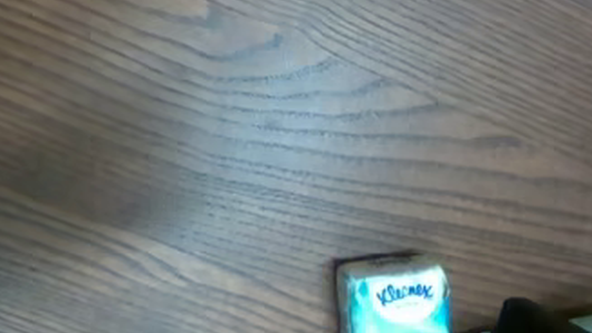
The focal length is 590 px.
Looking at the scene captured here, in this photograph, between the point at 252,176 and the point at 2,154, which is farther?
the point at 252,176

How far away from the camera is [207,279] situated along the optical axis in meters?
0.306

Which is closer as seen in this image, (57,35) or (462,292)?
(57,35)

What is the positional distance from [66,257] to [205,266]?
0.231 feet

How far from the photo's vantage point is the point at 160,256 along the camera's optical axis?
0.974 feet

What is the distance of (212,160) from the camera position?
0.978 ft

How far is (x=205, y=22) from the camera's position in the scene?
0.945 ft

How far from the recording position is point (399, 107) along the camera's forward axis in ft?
1.061

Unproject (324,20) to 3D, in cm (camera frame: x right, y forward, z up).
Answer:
(1.4, 30.6, 7.6)

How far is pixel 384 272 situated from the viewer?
1.016 feet

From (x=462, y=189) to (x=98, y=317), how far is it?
0.206 metres

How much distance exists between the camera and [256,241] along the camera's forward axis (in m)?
0.310

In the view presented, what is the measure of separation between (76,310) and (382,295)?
0.497 ft

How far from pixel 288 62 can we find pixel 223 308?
132 millimetres

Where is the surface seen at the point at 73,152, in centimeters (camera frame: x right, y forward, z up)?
(-11.0, 27.8, 0.6)

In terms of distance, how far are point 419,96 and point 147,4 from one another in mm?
152

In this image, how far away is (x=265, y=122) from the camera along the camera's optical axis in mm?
304

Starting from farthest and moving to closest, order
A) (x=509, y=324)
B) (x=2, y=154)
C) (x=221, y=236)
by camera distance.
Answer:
(x=221, y=236) → (x=2, y=154) → (x=509, y=324)

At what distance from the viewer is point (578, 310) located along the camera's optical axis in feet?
1.216

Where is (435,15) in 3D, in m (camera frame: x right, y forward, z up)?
(0.073, 0.323, 0.081)

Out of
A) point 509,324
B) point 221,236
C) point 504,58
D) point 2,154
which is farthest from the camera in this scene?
point 504,58

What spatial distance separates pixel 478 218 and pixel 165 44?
19.6 cm

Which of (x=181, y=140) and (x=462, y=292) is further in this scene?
(x=462, y=292)
